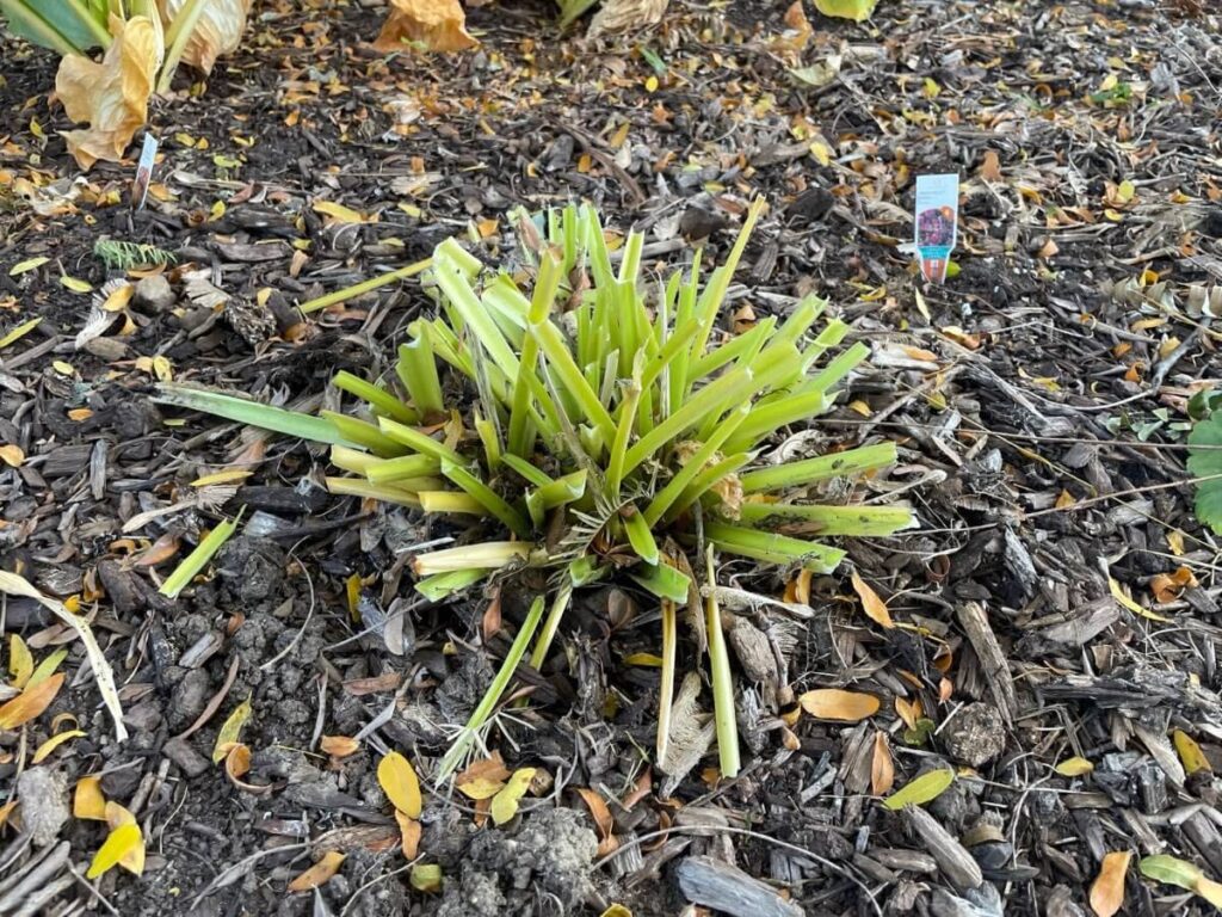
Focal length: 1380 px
**How wide does the hand have to open to take the yellowing leaf at (110, 91), in cm?**
9.0 cm

**Does a 2 cm opening suffice to grasp the plant label tag at (936, 222) across its width? (yes/no)**
no

**To pick up the clump of cut stems, how wide is it across, in cm?**
50.9 cm

**between the yellowing leaf at (110, 91) and the cut green stem at (492, 694) which is further from camera**
the yellowing leaf

**Not the length, the width: how wide is the wood bark piece at (989, 657), in cm?**
1.6 cm

